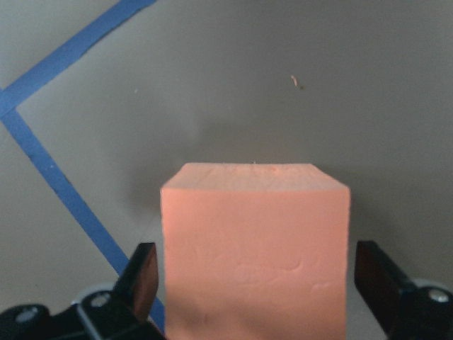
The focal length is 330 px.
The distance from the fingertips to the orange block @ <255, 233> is 2.1 in.
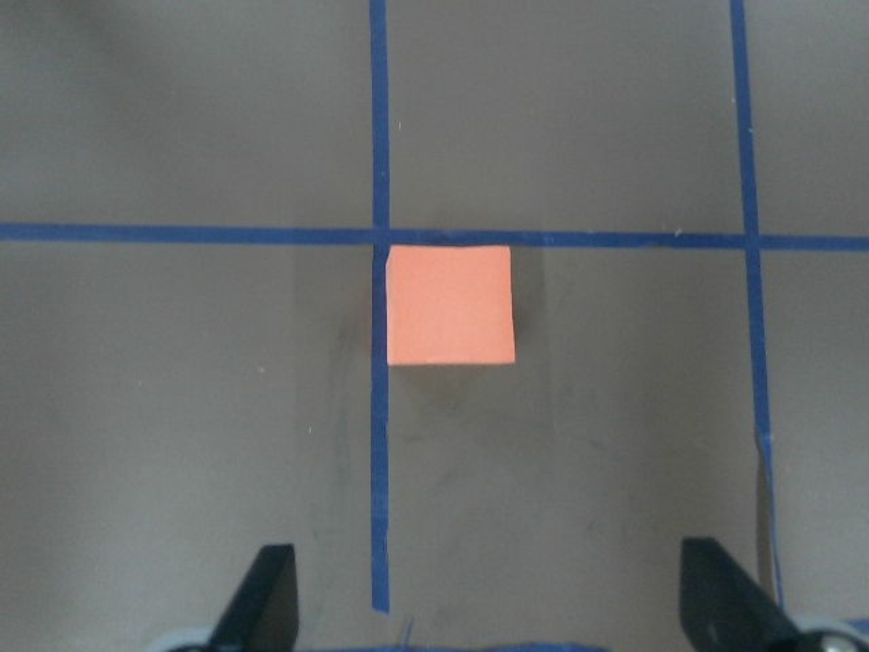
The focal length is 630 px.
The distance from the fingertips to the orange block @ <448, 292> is 7.2 in.
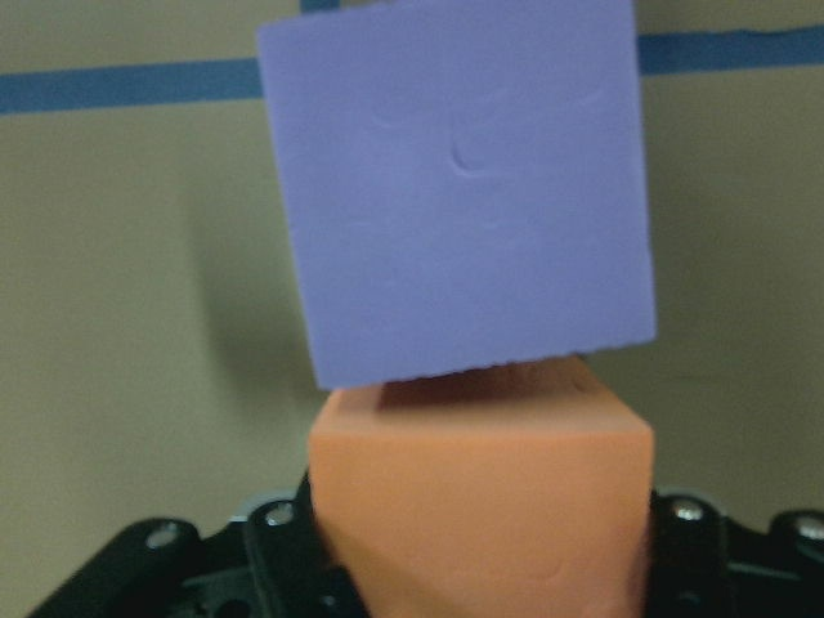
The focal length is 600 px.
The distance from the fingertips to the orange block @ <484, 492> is 2.2 in.
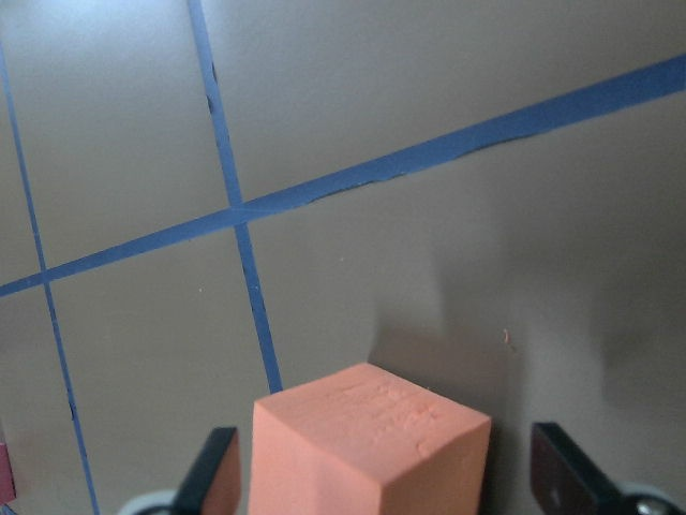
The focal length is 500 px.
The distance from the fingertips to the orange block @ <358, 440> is 0.3 in.
